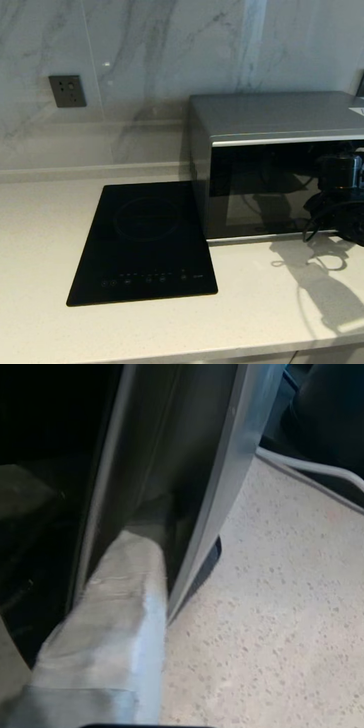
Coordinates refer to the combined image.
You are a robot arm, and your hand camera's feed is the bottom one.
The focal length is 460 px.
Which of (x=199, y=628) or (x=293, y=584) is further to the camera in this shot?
(x=293, y=584)

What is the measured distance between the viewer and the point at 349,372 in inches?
16.02

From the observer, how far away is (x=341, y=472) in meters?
0.419

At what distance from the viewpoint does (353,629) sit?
0.341m

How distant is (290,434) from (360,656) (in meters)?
0.252

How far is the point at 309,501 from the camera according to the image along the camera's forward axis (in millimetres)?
433

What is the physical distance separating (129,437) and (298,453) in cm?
36.6

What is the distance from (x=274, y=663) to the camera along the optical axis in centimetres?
30.1

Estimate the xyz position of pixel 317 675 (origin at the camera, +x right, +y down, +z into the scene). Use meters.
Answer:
(0.092, 0.088, 0.305)

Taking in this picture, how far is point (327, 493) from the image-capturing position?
1.480 feet

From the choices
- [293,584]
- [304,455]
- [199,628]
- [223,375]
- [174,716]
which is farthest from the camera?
[304,455]

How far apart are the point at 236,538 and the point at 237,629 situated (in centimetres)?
8.8

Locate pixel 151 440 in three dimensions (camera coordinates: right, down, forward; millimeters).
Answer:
(-8, -29, 125)

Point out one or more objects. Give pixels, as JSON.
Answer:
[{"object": "silver handle", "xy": [118, 426]}]

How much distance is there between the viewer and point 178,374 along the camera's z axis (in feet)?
0.374

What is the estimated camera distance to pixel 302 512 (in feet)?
1.374

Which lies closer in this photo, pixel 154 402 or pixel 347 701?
pixel 154 402

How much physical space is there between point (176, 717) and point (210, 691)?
27 mm
